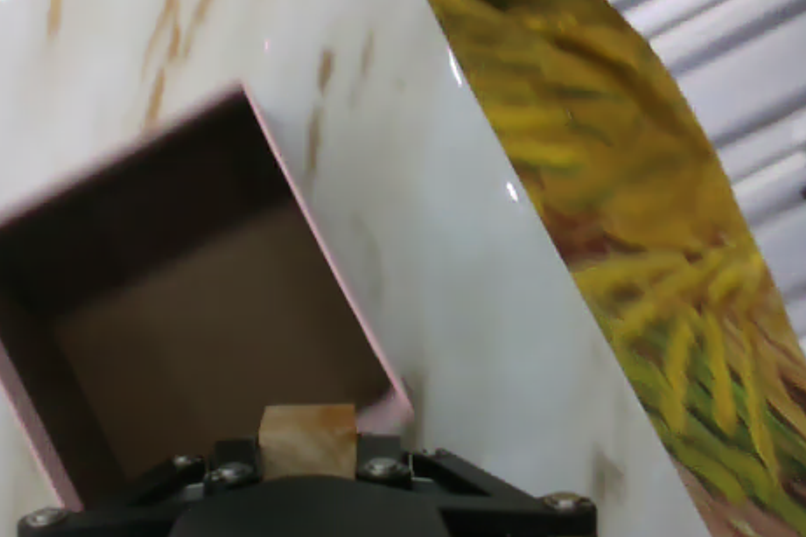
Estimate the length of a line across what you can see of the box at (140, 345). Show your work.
True size ≈ 15.3 cm
Endpoints: (17, 410), (325, 250)
Size in pixels = sqrt((325 - 17)^2 + (410 - 250)^2) = 347 px
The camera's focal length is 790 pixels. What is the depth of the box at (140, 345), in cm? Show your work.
Depth = focal length * true size / size in pixels = 790 * 15.3 / 347 = 34.8 cm
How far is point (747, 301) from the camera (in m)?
0.38
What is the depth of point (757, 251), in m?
0.38
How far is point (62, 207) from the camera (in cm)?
35.3
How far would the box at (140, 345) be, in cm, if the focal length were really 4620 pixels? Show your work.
Depth = focal length * true size / size in pixels = 4620 * 15.3 / 347 = 203.7 cm
